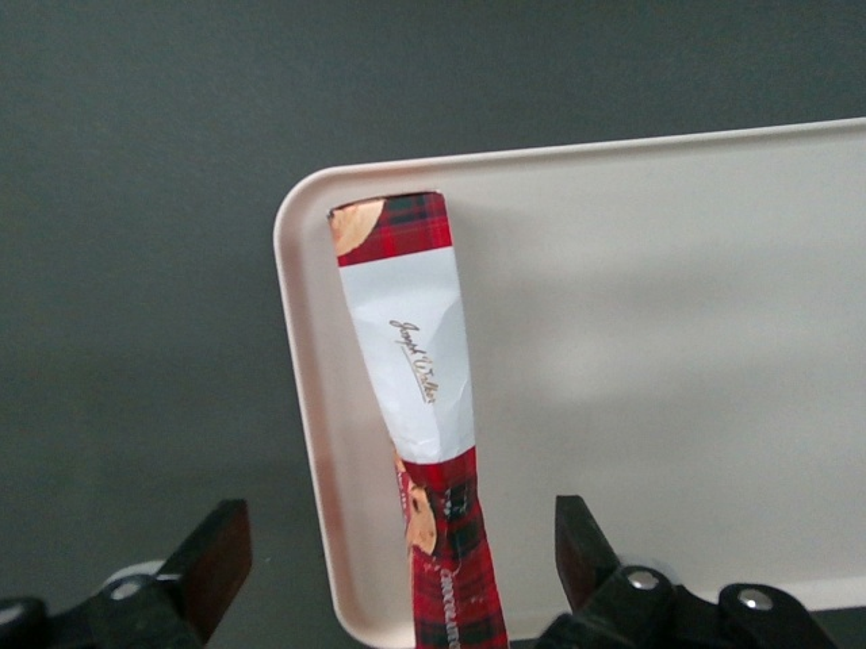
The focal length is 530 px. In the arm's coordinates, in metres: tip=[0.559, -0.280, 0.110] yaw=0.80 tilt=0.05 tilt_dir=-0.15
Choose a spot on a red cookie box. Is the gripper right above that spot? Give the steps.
Red cookie box: pixel (422, 448)
Where the gripper would land: (400, 460)
Gap right in the picture ≈ 0.008 m
Gap up in the picture ≈ 0.006 m
Picture right, in the arm's axes = (cos(yaw), sin(yaw)) = (cos(0.80), sin(0.80)) = (0.697, 0.717)
Picture up, in the arm's axes = (-sin(yaw), cos(yaw)) = (-0.717, 0.697)
Move = gap right × picture right + gap up × picture up = 0.008 × (0.697, 0.717) + 0.006 × (-0.717, 0.697) = (0.001, 0.010) m
Goal = tip + move = (0.559, -0.280) + (0.001, 0.010) = (0.560, -0.270) m
Distance to move = √(0.001² + 0.010²) = 0.010 m
Lined up (within 0.02 m)? 0.010 < 0.02, so yes
